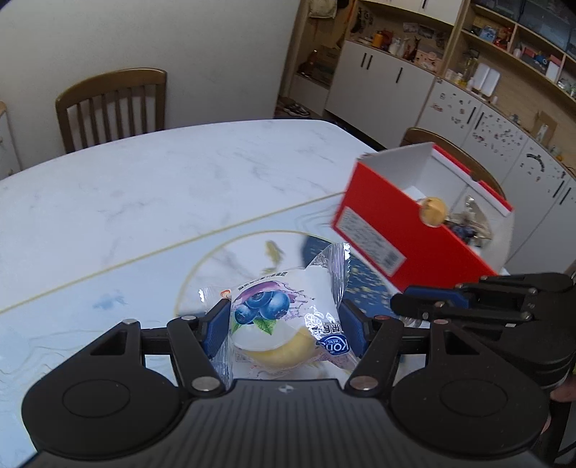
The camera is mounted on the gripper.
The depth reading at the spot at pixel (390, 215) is eleven inches.
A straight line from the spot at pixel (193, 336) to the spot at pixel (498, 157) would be seventy-nine inches long.
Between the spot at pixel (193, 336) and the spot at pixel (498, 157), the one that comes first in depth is the spot at pixel (193, 336).
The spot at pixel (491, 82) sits fifty-two inches from the camera.
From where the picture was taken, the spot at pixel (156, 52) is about thirty inches away.
